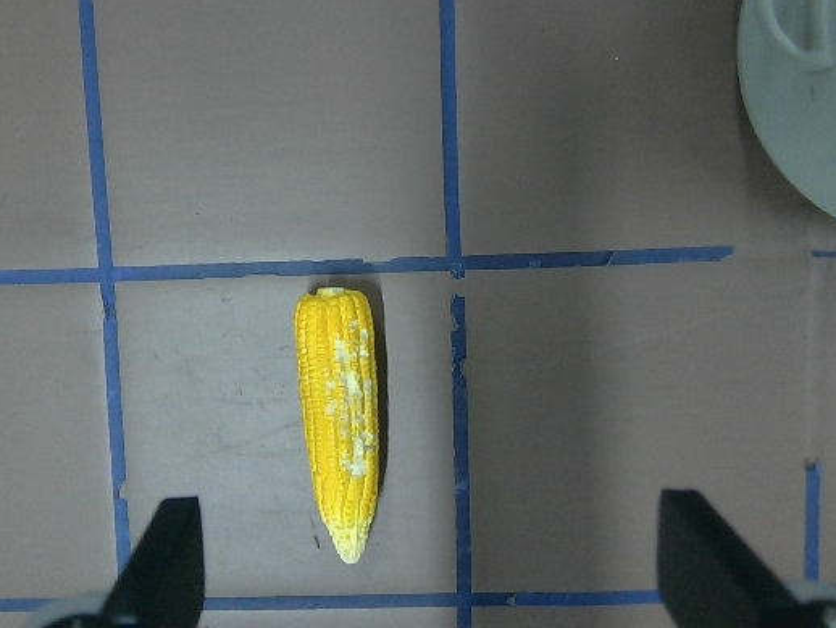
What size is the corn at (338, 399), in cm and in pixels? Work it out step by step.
Real size ≈ 18.5 cm
Opposite edges: (332, 287), (349, 563)
Size in the image = √((349 - 332)² + (563 - 287)²) = 277 px
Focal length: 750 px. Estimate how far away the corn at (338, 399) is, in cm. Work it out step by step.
Distance = focal length × real size / size in the image = 750 × 18.5 / 277 = 50.1 cm
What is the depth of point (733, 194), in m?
0.497
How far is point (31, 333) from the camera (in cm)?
52.3
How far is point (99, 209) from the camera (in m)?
0.514
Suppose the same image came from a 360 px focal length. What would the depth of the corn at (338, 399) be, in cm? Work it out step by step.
Distance = focal length × real size / size in the image = 360 × 18.5 / 277 = 24.0 cm
